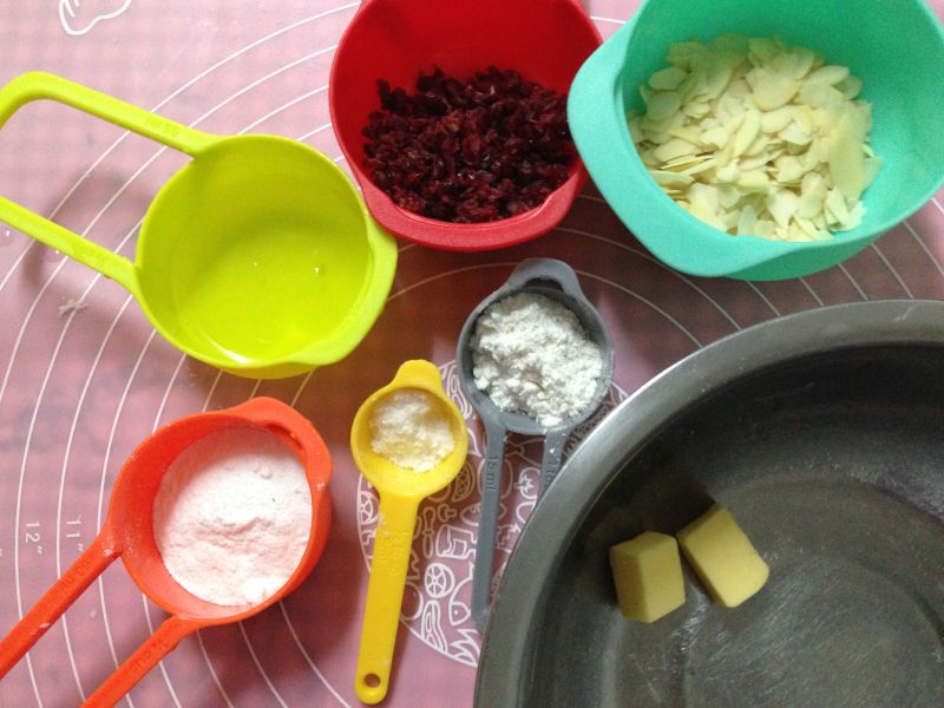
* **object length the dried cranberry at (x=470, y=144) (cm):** 6.3
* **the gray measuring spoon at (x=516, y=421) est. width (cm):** 3.6
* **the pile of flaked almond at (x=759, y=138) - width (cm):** 7.4
